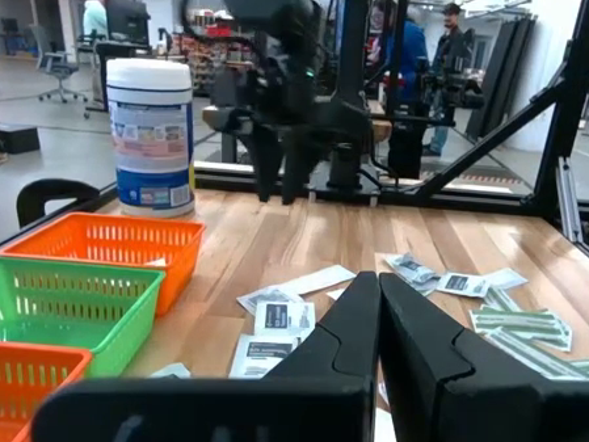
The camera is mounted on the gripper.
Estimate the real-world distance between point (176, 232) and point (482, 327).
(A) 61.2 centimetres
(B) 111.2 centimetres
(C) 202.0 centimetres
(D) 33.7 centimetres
D
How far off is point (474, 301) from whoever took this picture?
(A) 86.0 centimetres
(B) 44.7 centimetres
B
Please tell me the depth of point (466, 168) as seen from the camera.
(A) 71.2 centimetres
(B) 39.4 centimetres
A
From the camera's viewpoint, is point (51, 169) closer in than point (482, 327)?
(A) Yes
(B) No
B
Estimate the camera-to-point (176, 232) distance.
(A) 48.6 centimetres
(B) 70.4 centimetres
A
